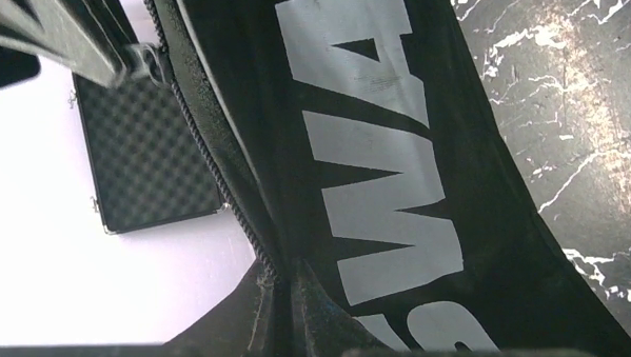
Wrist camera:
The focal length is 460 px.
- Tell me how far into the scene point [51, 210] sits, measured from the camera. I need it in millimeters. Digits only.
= 713
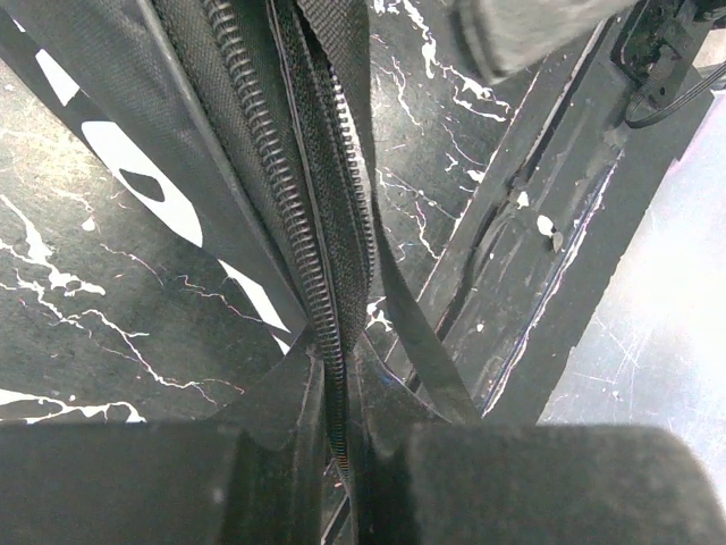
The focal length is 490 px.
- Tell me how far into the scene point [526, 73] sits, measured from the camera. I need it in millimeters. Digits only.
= 341
